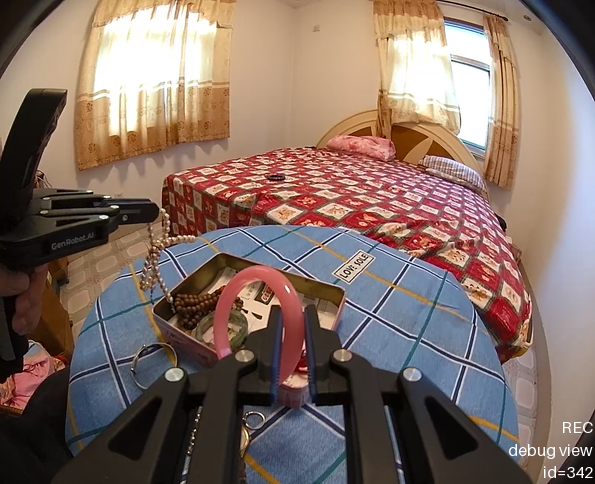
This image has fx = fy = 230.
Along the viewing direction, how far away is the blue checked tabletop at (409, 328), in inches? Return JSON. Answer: {"estimate_in": 10.6}
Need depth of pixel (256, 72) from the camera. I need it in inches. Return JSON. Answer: {"estimate_in": 75.5}
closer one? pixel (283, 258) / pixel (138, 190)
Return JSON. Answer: {"estimate": "pixel (283, 258)"}
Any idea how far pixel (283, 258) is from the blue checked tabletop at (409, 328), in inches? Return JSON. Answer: {"estimate_in": 9.3}
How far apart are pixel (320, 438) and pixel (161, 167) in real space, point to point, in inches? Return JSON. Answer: {"estimate_in": 85.5}
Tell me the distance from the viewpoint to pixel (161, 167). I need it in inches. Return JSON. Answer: {"estimate_in": 67.4}
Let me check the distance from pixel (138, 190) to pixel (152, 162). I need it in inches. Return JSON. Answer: {"estimate_in": 10.6}
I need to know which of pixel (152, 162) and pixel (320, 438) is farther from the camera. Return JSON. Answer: {"estimate": "pixel (152, 162)"}
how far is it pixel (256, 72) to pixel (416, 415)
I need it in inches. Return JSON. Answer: {"estimate_in": 110.6}
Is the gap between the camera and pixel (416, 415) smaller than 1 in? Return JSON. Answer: {"estimate": false}
